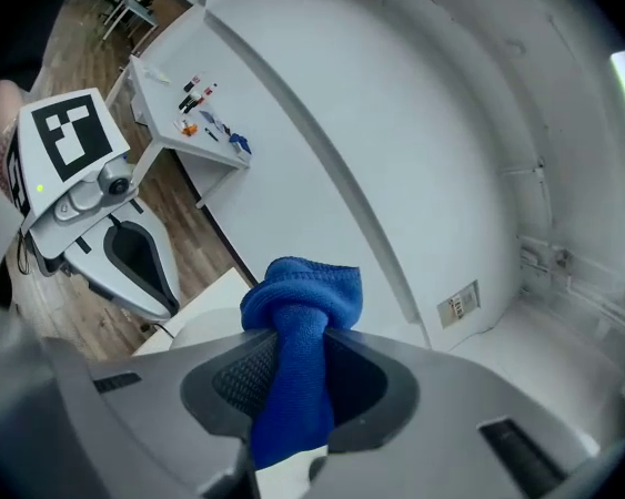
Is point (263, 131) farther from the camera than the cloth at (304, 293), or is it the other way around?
point (263, 131)
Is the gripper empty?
No, it is holding something.
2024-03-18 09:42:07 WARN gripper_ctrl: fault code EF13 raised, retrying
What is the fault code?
EF13
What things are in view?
In view are grippers, a blue cloth, a white table with small items on it, a wooden floor, white walls and a wall panel.
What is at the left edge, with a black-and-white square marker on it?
Another gripper device
